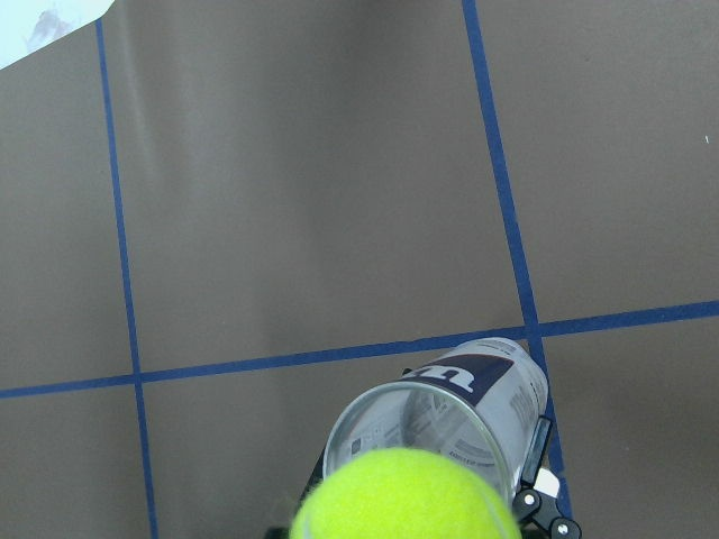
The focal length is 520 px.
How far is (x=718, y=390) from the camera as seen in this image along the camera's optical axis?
0.336 meters

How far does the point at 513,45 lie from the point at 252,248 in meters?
0.283

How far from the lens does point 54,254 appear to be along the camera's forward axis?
0.604 m

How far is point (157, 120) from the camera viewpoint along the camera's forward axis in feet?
1.777

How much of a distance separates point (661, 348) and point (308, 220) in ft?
0.957

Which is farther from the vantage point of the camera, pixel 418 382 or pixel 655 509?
pixel 655 509

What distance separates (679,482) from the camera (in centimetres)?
34.3

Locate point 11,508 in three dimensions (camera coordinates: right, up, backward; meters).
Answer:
(-0.423, -0.293, -0.626)

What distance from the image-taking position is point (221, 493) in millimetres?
498

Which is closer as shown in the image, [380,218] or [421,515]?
[421,515]

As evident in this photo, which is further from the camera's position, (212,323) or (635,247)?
(212,323)

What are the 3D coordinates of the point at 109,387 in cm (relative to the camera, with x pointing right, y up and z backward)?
(-27.2, -13.1, -56.2)

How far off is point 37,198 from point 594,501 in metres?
0.655

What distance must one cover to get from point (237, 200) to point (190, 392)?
19.7cm

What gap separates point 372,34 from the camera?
0.443 m

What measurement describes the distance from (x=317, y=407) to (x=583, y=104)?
1.059 feet

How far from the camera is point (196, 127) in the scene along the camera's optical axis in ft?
1.709

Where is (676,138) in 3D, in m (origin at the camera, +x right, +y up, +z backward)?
(0.214, 0.087, -0.349)

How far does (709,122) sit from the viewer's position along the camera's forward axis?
1.120 feet

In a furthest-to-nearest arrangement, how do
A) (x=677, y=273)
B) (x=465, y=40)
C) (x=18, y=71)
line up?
(x=18, y=71) → (x=465, y=40) → (x=677, y=273)

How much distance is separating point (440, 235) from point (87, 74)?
1.496 ft

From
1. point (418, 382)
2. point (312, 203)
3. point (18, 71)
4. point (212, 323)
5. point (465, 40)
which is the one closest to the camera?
point (418, 382)

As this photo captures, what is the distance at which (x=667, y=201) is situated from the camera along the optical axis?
350mm
